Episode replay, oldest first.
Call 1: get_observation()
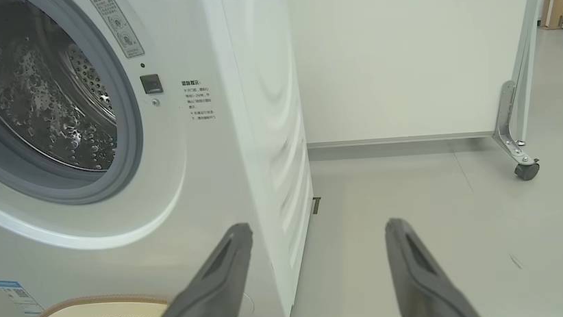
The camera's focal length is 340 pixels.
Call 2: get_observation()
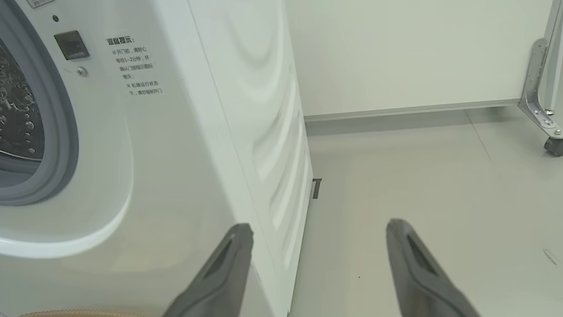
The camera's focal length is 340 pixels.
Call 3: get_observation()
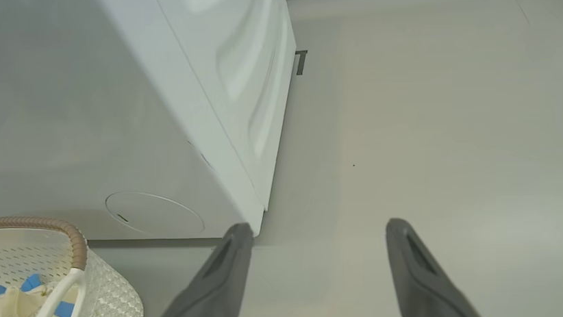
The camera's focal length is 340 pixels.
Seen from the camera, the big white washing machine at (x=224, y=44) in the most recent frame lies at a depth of 34.5cm.
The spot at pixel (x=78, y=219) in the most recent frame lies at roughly 42.5cm from the camera.
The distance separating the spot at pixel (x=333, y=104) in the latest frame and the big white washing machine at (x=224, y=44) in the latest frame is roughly 28.0cm.
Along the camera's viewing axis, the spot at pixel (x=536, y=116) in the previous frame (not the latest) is 81.2cm out.
